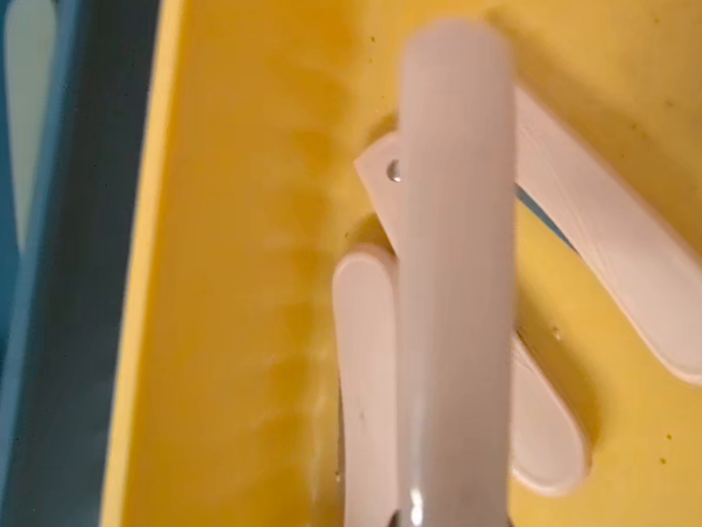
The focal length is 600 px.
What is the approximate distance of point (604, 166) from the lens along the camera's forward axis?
0.136 metres

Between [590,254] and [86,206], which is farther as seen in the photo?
[86,206]

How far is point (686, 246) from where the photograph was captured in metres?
0.130

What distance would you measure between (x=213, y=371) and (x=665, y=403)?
0.111m

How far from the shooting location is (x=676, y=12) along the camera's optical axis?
131mm

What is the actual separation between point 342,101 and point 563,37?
64mm

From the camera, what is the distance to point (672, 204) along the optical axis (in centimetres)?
13.6

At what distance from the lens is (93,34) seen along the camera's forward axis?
0.147m

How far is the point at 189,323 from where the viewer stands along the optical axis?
147mm

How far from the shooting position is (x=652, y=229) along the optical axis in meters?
0.130

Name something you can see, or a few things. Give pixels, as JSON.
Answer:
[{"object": "pink knife", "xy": [455, 269]}]

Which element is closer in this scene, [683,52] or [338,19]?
[683,52]

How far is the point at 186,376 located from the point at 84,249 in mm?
42

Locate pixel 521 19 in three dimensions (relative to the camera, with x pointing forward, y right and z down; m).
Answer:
(0.150, 0.046, -0.061)

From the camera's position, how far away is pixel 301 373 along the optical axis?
0.181 metres

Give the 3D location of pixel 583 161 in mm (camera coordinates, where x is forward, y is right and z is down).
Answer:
(137, 57, -23)

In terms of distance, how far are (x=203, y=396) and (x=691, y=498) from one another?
0.120 meters
